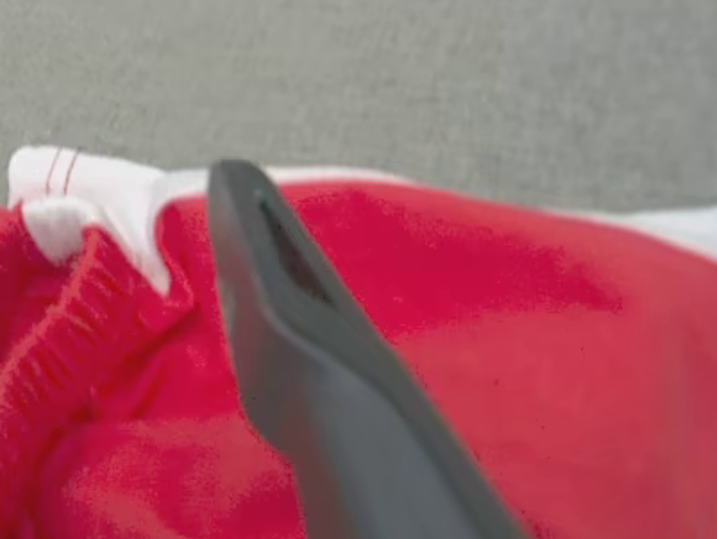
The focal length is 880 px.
The garment near (158, 505) lies at roughly 131mm from the camera.
Measured point to point, the spot at (696, 56) and the garment near (158, 505) are 180mm apart.
Between the spot at (133, 97) and the spot at (204, 480), the nearer to the camera turns out to be the spot at (204, 480).
The distance from the camera to the spot at (247, 484) is 135mm.
The image puts the spot at (582, 201) at a depth of 215mm.
From the lens, the spot at (691, 299) is about 155mm away.
